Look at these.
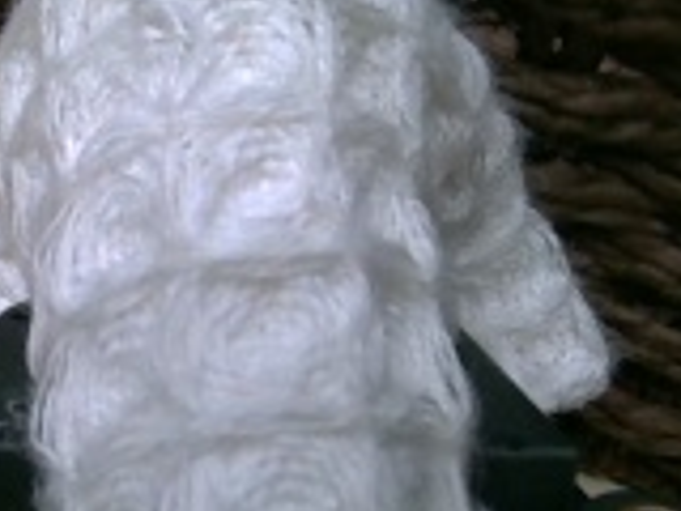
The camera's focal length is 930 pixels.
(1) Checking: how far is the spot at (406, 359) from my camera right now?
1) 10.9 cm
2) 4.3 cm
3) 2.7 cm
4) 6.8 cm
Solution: 4) 6.8 cm
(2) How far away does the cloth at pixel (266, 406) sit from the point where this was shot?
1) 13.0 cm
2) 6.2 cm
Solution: 2) 6.2 cm
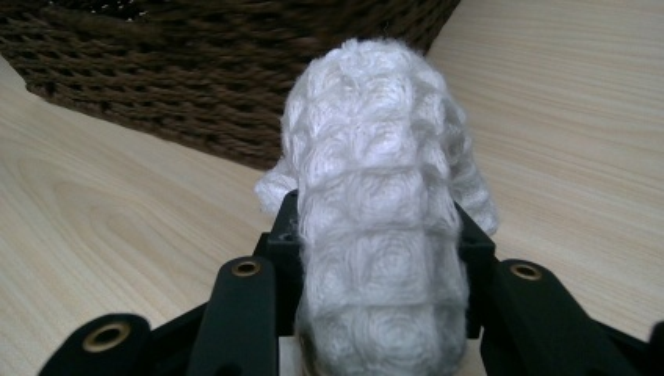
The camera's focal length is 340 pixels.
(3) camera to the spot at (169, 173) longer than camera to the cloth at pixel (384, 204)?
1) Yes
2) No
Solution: 1) Yes
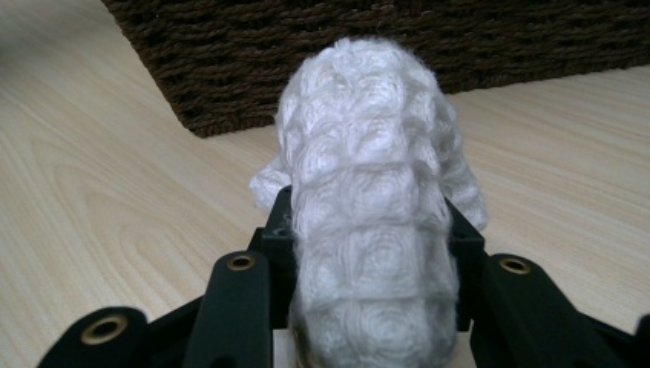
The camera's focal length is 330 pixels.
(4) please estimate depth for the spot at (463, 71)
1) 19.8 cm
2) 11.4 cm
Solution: 1) 19.8 cm
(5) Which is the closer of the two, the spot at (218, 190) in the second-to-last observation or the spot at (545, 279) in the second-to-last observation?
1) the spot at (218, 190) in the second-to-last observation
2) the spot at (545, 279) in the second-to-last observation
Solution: 2) the spot at (545, 279) in the second-to-last observation
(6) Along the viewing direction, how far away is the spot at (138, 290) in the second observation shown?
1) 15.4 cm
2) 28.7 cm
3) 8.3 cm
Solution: 1) 15.4 cm
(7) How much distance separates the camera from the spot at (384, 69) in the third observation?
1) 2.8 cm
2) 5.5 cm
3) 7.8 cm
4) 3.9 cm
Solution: 3) 7.8 cm
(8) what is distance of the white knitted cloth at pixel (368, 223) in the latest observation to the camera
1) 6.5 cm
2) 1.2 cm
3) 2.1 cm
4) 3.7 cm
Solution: 1) 6.5 cm
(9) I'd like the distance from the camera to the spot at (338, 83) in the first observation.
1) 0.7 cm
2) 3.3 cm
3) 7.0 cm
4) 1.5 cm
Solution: 3) 7.0 cm
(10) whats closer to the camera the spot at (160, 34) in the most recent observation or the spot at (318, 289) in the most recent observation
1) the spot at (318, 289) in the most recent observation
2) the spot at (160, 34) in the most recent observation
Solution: 1) the spot at (318, 289) in the most recent observation
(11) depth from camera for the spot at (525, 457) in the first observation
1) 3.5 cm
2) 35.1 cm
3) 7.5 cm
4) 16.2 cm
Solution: 3) 7.5 cm
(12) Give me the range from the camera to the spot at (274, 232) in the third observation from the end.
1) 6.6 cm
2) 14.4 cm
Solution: 1) 6.6 cm
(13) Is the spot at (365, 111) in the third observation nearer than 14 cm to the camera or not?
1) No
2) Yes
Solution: 2) Yes
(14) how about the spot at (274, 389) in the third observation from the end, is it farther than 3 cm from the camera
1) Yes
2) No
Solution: 1) Yes
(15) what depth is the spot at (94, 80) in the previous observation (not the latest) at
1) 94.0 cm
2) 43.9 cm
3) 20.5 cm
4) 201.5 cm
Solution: 3) 20.5 cm
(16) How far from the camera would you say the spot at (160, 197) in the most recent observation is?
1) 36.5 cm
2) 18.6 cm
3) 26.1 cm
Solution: 2) 18.6 cm
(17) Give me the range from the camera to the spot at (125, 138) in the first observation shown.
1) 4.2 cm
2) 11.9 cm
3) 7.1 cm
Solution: 3) 7.1 cm
